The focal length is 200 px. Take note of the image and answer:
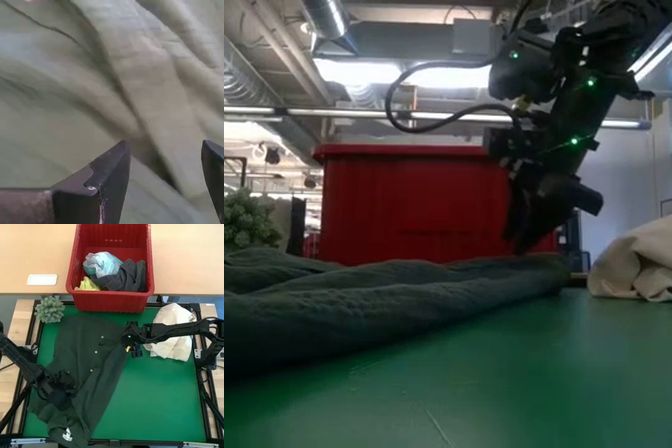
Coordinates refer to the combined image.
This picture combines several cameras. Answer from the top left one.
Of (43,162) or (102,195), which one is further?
(43,162)

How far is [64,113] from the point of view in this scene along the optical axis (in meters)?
0.151

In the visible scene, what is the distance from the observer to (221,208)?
0.075 m

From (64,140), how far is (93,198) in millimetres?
97

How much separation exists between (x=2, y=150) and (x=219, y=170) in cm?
13.2

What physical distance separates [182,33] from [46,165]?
14.5cm

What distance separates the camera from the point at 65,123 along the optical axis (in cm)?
15.0

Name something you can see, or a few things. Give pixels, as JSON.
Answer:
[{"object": "shirt", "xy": [127, 81]}]

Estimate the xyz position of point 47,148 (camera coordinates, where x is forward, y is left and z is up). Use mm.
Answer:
(145, 44, -25)

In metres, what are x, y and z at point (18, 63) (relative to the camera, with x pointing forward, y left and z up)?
(0.140, 0.059, 0.031)

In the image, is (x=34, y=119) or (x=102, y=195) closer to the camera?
(x=102, y=195)

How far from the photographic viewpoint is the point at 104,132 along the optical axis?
0.152 meters

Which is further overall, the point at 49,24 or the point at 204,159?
the point at 49,24

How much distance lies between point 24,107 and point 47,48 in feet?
0.149

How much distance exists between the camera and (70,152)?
0.147 metres

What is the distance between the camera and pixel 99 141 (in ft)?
0.492

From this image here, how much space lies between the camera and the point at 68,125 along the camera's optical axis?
0.150 meters

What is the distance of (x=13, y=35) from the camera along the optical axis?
155 millimetres
